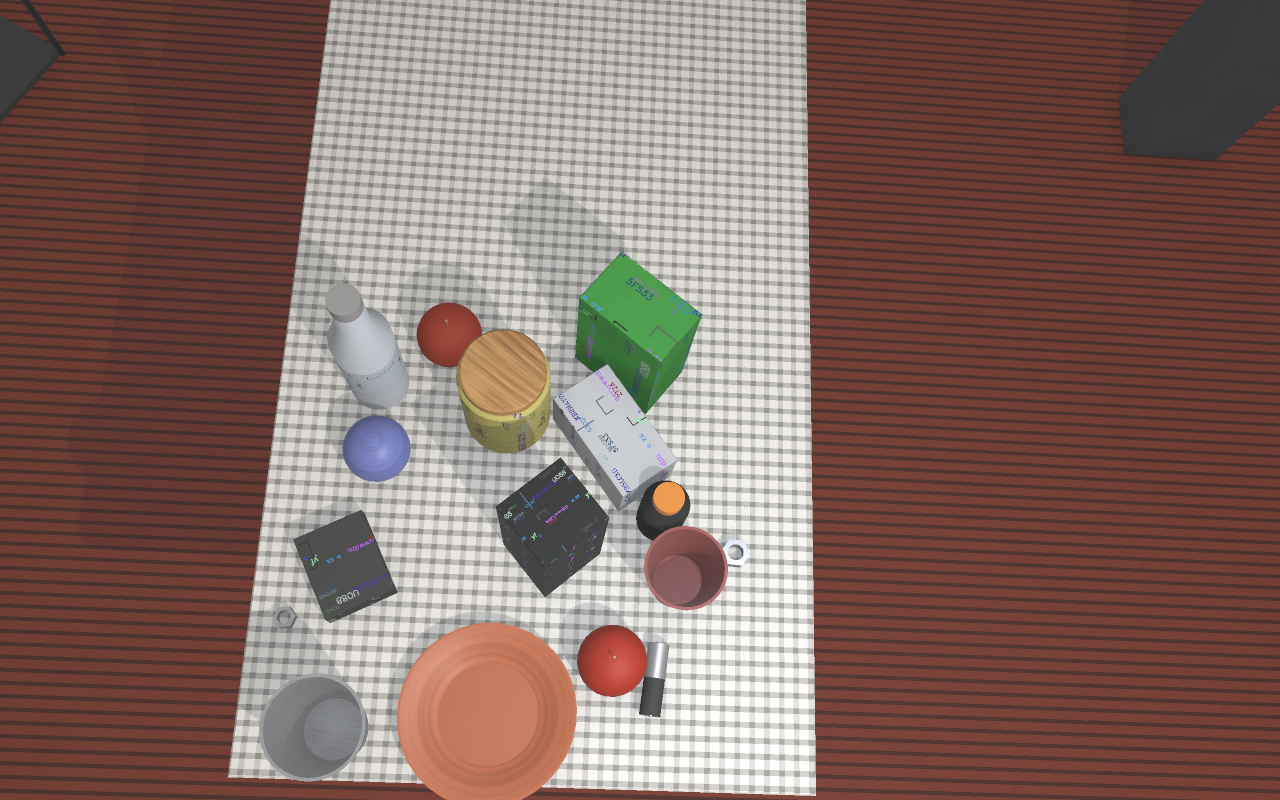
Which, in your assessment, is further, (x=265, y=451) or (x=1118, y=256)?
(x=1118, y=256)

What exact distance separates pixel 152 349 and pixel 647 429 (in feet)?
3.702

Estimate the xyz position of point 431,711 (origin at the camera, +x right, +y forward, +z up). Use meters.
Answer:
(-0.201, 1.102, -0.300)

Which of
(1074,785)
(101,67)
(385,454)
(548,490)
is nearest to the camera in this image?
(548,490)

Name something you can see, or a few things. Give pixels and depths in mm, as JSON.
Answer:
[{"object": "cup", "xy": [313, 727], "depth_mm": 1093}]

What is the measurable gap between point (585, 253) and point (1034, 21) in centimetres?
139.9

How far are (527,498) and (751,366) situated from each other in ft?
1.168

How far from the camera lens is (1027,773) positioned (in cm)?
180.9

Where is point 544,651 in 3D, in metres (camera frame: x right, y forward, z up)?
(-0.093, 1.115, -0.245)

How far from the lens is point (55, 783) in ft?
5.564

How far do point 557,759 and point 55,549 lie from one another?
1103 millimetres

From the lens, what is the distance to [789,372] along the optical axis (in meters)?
1.241

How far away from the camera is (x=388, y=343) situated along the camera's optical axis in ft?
3.500

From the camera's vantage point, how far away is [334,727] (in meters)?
1.094

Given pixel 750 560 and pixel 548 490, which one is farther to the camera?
pixel 750 560

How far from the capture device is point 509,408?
105.4 centimetres

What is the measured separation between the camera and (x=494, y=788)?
3.541ft

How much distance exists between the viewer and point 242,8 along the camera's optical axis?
2.104 meters
